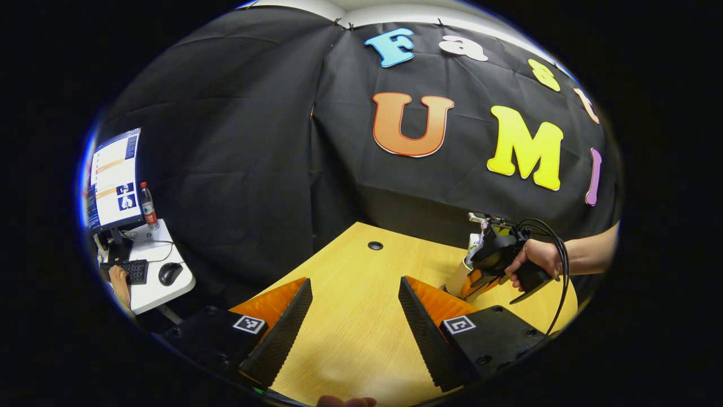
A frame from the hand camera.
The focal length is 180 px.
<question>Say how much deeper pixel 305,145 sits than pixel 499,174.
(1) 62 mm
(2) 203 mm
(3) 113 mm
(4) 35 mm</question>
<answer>2</answer>
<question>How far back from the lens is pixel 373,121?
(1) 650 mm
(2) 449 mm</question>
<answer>1</answer>
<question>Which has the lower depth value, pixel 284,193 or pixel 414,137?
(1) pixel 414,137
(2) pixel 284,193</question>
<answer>1</answer>
